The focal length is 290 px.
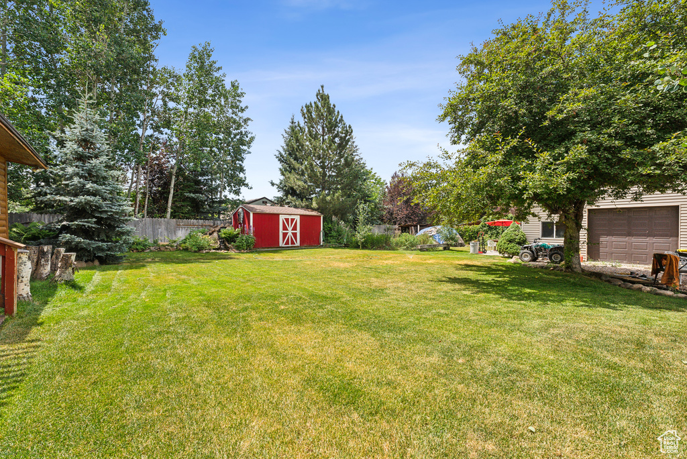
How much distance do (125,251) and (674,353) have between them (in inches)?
503

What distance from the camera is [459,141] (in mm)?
9430

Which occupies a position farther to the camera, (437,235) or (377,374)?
(437,235)

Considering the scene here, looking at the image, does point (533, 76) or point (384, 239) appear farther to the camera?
point (384, 239)

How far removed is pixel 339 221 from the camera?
23328 mm

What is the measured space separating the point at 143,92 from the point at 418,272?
2182cm

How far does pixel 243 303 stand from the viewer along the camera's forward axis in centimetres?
513

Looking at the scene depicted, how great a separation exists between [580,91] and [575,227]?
4308 mm

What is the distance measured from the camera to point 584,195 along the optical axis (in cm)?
686

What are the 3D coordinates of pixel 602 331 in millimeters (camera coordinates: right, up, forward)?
(3504, -1383, 3926)

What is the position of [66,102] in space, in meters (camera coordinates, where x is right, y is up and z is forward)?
(-14.90, 6.84, 15.64)

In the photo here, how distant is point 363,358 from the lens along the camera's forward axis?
3.09 metres

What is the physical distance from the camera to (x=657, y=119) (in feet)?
19.2

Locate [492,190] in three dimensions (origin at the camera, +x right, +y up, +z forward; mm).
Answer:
(3384, 875, 6586)

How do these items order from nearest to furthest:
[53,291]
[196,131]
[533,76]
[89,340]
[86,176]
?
1. [89,340]
2. [53,291]
3. [533,76]
4. [86,176]
5. [196,131]

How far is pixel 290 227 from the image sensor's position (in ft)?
62.7

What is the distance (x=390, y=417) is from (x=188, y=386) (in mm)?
1723

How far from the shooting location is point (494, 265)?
35.9 ft

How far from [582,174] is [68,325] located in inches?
376

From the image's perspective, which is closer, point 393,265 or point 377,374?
point 377,374

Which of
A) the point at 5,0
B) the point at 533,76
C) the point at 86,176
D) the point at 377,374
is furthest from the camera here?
the point at 5,0

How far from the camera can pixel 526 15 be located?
785 centimetres

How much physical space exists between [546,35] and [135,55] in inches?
834
